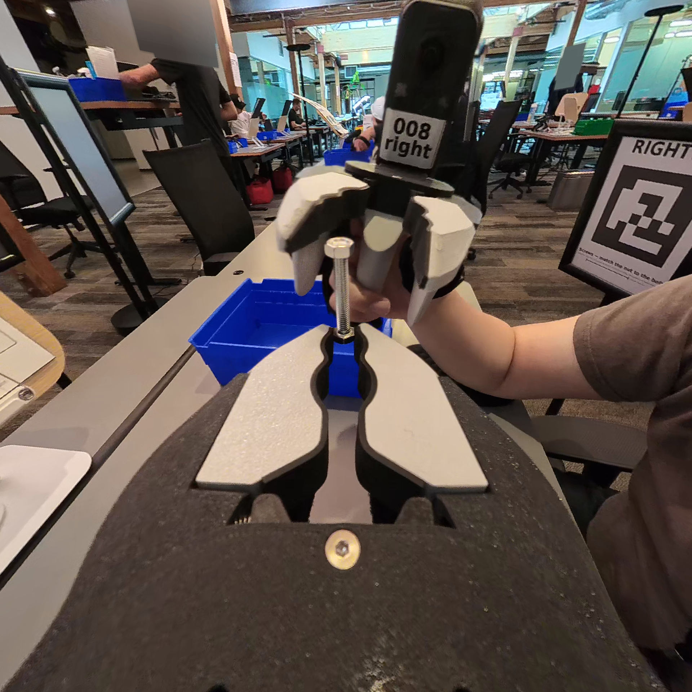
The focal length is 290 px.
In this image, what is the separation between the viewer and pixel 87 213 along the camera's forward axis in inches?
61.28

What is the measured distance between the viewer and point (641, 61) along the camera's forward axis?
424.4 centimetres

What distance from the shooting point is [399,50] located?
0.531 ft

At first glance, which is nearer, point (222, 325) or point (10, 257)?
point (222, 325)

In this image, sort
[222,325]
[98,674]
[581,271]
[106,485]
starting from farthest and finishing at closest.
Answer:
[581,271] → [222,325] → [106,485] → [98,674]

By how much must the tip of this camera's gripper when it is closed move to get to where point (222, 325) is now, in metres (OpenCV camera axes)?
(-0.212, -0.026, 0.357)

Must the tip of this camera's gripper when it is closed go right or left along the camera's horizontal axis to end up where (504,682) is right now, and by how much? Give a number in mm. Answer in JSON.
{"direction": "right", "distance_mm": 21}

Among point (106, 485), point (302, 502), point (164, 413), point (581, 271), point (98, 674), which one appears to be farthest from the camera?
point (581, 271)

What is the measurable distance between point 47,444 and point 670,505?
0.75m

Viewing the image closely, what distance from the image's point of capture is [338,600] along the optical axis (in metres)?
0.04

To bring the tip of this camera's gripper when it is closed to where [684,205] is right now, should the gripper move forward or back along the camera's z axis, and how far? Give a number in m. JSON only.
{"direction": "forward", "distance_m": 0.354}

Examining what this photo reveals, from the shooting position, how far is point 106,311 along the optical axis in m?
2.12

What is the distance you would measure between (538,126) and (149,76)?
15.042 ft

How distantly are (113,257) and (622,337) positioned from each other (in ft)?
7.38

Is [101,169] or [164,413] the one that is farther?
[101,169]

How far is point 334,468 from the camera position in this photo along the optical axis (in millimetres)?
370

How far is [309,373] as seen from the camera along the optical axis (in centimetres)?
9.6

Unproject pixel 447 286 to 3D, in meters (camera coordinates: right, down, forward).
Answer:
(0.074, -0.043, 0.211)

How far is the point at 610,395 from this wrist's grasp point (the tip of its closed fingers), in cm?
33.6

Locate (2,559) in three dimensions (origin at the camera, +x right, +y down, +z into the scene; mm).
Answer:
(-354, 221, 300)

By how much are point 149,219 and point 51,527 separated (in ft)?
15.98

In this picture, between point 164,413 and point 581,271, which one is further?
point 581,271

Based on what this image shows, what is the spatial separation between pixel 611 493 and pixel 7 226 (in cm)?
339.5

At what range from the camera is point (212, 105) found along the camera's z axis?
2.26 metres

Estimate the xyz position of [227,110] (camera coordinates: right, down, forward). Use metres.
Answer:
(-1.076, -2.135, 2.631)

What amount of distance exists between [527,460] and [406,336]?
52.4 centimetres

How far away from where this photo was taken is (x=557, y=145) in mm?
4543
